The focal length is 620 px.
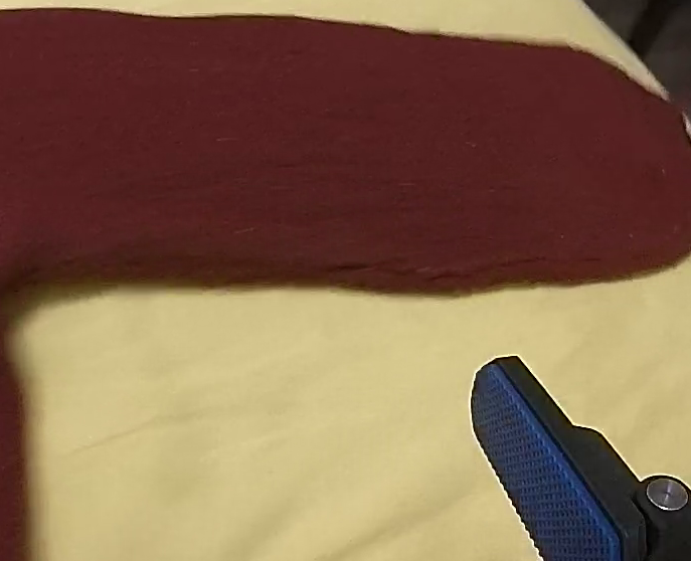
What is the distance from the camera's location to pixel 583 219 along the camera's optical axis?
316 mm

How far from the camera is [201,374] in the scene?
0.249 m

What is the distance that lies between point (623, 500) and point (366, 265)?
0.205 m

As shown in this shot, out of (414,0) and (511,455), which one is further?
(414,0)

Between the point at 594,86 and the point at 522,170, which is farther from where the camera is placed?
the point at 594,86

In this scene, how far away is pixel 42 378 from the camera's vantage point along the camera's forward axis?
0.233 meters

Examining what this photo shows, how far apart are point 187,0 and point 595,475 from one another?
32.2 centimetres

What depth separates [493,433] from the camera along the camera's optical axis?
0.110 meters

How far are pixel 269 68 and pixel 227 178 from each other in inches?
2.73

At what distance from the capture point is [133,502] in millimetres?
224

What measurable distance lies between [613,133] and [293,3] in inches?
8.19

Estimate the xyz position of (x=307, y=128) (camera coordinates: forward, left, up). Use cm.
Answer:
(29.4, 1.8, 7.3)

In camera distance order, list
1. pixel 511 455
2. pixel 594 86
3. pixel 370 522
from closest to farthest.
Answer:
pixel 511 455 → pixel 370 522 → pixel 594 86

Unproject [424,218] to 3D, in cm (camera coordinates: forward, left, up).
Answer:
(29.2, -3.8, 2.8)

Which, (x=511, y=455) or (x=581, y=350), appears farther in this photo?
(x=581, y=350)

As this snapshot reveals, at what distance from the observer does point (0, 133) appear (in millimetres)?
249

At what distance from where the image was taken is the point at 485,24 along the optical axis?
0.367 metres

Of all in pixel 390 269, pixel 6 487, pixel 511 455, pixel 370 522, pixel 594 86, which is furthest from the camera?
pixel 594 86

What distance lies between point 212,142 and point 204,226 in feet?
0.143

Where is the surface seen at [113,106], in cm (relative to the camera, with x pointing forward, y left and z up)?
(27.1, 10.9, 8.2)

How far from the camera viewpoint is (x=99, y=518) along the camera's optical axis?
21.9 centimetres

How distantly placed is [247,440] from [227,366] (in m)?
0.032

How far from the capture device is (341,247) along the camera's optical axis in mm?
275
